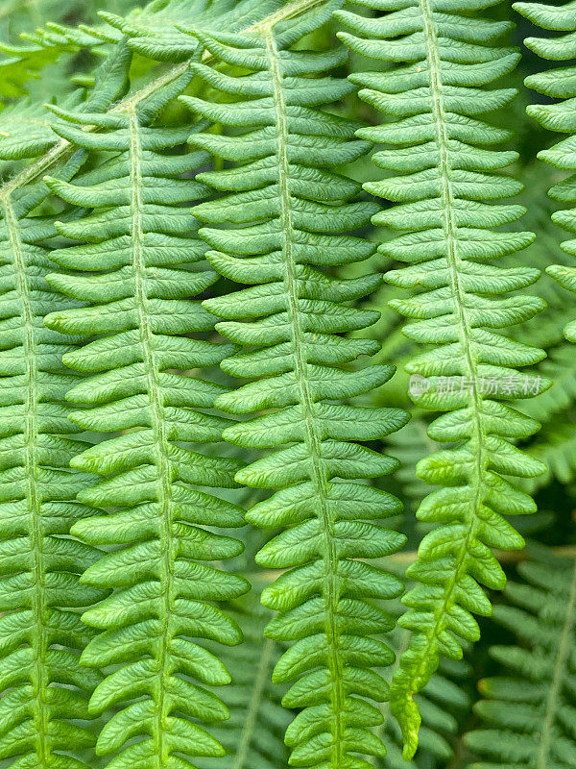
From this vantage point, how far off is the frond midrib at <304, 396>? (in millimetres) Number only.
209
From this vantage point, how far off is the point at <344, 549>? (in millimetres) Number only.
203
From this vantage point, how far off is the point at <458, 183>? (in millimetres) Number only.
211
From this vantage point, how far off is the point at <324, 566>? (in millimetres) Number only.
202
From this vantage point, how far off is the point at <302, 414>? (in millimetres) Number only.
208
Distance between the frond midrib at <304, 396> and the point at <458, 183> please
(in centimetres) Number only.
6
